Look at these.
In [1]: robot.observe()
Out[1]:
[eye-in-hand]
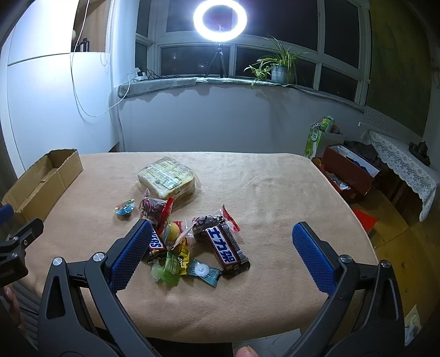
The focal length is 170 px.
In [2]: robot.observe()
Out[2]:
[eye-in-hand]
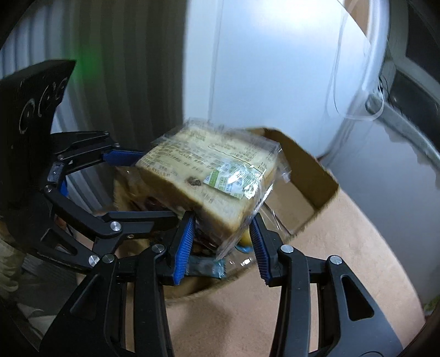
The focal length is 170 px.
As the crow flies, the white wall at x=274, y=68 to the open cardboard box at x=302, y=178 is eighteen centimetres.
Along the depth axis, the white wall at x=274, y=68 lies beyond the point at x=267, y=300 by eight centimetres.
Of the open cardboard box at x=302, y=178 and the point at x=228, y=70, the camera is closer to the point at x=228, y=70.
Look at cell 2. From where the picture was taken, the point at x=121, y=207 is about fifteen centimetres away.
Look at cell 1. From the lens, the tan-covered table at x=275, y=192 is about thirty-four centimetres away.
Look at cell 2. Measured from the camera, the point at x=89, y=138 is thirteen centimetres away.
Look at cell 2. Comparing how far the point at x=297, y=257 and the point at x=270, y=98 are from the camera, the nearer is the point at x=297, y=257.
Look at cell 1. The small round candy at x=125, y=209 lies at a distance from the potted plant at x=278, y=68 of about eighty-nine centimetres.
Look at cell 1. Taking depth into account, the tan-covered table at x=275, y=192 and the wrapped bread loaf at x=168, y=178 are twenty-two centimetres apart.
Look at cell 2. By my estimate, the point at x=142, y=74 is twenty-four centimetres from the camera.
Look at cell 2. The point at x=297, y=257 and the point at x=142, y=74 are thirty-two centimetres apart.
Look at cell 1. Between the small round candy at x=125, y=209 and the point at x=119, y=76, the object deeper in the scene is the point at x=119, y=76.
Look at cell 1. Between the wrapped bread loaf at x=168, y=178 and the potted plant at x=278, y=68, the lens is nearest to the wrapped bread loaf.
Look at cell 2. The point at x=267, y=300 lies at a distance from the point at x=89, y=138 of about twenty-four centimetres.
